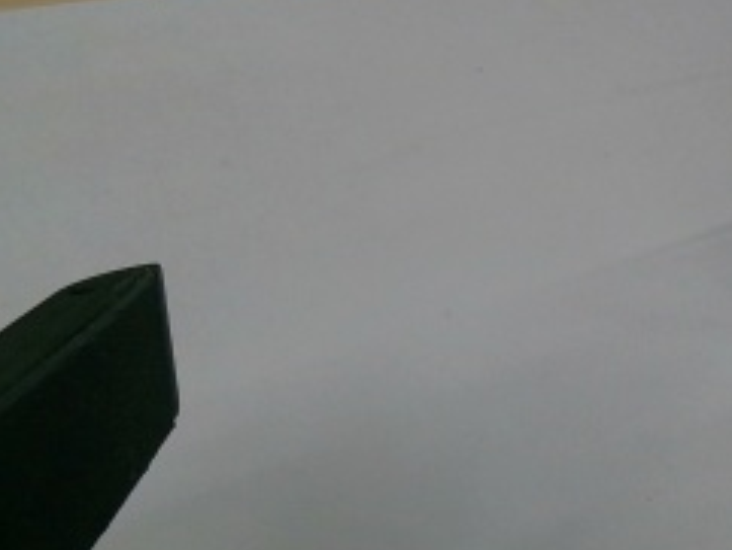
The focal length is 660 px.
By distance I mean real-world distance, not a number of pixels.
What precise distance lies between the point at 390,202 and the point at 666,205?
10.5cm

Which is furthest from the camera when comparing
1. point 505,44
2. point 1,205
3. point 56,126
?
point 505,44

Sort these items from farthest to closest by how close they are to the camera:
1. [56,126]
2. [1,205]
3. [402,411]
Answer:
1. [56,126]
2. [1,205]
3. [402,411]

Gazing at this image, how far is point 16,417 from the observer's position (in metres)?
0.066

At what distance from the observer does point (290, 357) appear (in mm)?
198

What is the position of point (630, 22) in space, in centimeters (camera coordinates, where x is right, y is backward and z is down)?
(13.4, -32.1, -12.8)

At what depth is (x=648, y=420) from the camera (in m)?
0.182

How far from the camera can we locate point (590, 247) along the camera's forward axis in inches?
8.85

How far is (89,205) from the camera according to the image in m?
0.238

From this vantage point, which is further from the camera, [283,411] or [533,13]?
[533,13]

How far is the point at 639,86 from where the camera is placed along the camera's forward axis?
11.28 inches

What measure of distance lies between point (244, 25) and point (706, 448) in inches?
10.35

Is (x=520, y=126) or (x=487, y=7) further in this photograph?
(x=487, y=7)

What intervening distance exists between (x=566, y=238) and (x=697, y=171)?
7.1cm

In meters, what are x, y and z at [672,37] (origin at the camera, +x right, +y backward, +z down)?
(0.154, -0.313, -0.119)

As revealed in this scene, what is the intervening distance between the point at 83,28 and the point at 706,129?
278 mm

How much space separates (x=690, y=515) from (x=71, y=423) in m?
0.155

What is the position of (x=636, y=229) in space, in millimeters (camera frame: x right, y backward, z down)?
(99, -230, -17)

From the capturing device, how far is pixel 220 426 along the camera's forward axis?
18.4cm

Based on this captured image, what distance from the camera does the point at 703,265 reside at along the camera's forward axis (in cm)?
21.9

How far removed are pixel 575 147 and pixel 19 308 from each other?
0.668 ft

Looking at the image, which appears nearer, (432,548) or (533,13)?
(432,548)

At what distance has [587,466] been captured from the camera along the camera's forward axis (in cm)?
17.4
